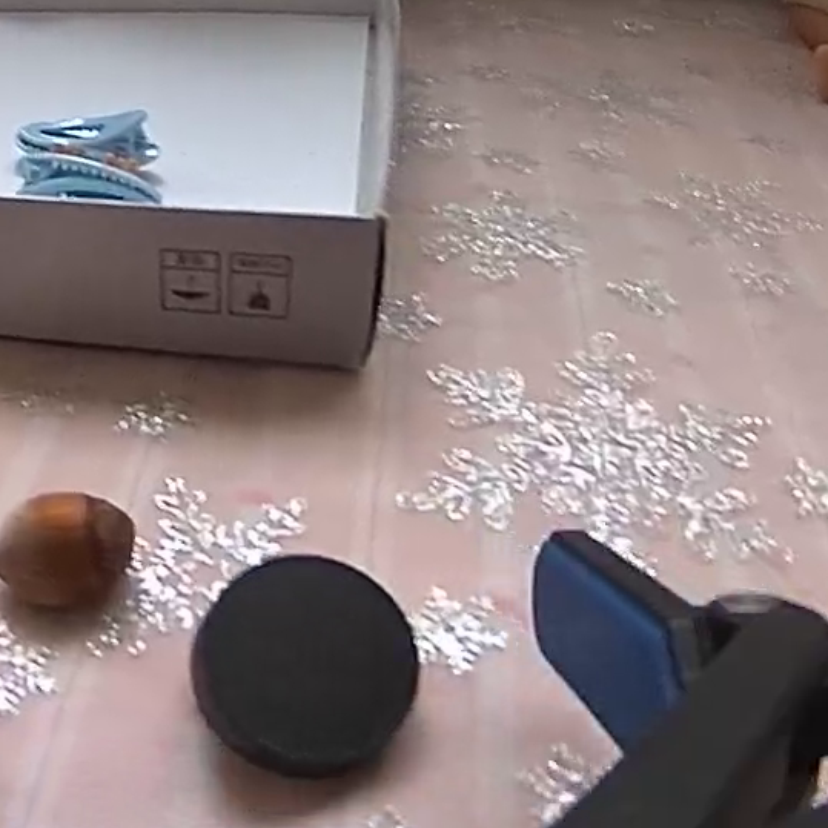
Is the brown nut under 50 millimetres across? Return a boolean. True
If we moved the brown nut instead of the camera, which way sideways would it need to go to be horizontally centred in the photo? Right
